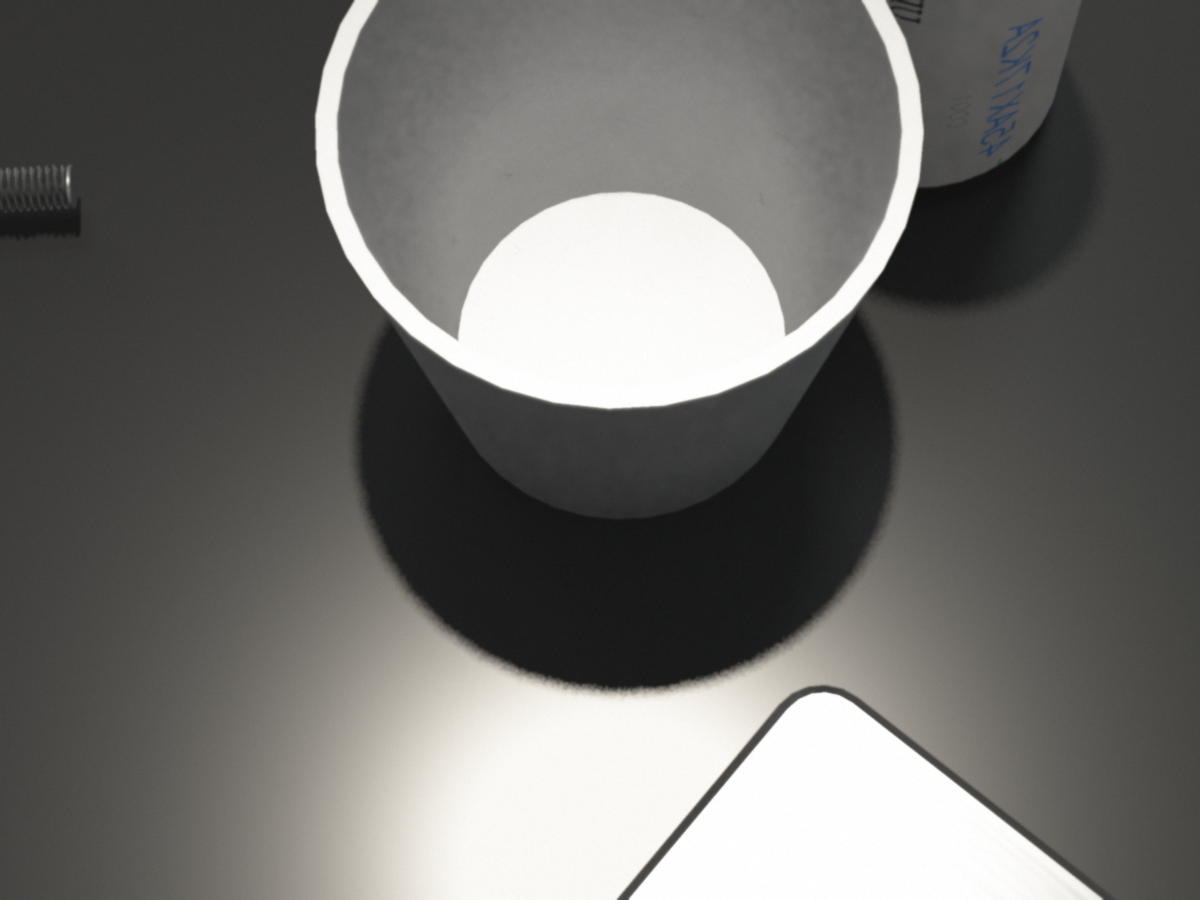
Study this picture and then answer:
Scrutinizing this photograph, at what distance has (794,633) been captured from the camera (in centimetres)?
50.9

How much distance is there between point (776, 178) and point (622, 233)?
3.6 centimetres

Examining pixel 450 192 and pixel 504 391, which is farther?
pixel 450 192

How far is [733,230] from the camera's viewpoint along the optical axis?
0.529 m

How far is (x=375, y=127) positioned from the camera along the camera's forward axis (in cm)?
46.5

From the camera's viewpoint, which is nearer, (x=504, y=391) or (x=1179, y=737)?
(x=504, y=391)

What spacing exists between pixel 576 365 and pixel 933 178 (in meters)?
0.070

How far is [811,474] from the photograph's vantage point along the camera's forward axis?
51.8 centimetres

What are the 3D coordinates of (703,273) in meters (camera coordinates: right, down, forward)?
(0.018, -0.031, 0.527)

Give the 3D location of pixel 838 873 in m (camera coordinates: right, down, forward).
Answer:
(0.038, 0.067, 0.482)

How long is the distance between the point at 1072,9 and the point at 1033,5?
0.068ft

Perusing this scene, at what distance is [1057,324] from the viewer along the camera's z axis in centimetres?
52.7

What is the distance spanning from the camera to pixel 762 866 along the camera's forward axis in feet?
1.584

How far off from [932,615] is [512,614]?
7.0 centimetres

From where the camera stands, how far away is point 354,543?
1.690ft

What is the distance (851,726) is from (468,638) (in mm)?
67

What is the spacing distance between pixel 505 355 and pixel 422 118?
55mm

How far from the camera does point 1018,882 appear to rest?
1.579 feet

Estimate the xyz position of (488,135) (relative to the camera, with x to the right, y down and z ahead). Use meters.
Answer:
(-0.018, -0.052, 0.503)

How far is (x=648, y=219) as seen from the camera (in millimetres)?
531

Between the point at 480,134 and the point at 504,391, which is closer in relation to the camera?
the point at 504,391
